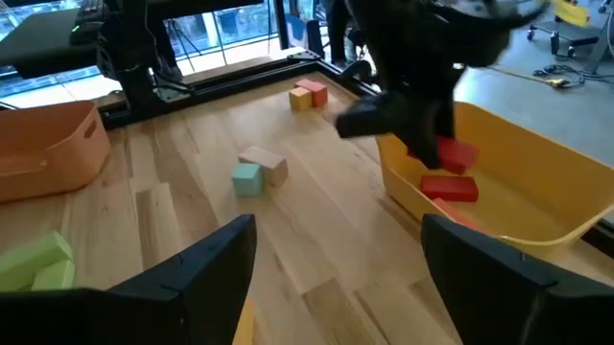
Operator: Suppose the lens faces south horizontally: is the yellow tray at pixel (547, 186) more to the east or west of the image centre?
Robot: west
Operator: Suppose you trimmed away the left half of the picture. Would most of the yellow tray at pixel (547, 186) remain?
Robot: yes
